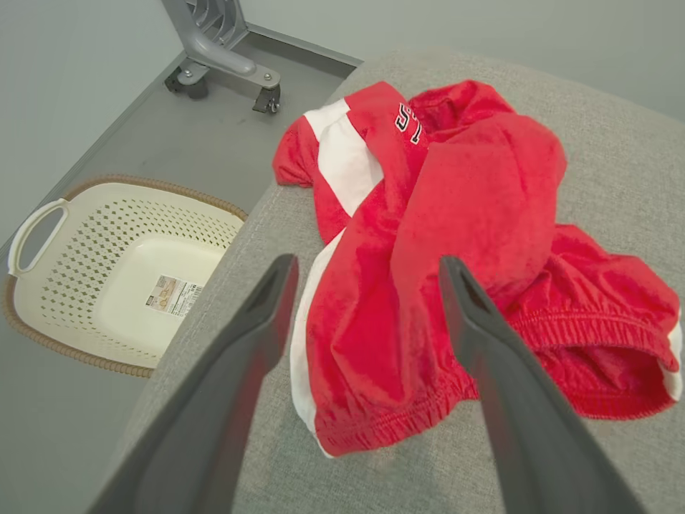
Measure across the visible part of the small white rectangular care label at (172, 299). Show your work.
Actual span ≈ 5.9 cm
Opposite edges: (168, 312), (179, 279)
Apparent span = √((179 - 168)² + (312 - 279)²) = 35 px
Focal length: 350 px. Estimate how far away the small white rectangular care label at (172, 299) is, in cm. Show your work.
Depth = focal length · actual span / apparent span = 350 · 5.9 / 35 = 59.0 cm
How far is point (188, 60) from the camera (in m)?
0.720
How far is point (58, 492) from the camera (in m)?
0.499
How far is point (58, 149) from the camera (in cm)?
54.7
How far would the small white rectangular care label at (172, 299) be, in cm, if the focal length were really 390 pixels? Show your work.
Depth = focal length · actual span / apparent span = 390 · 5.9 / 35 = 65.7 cm
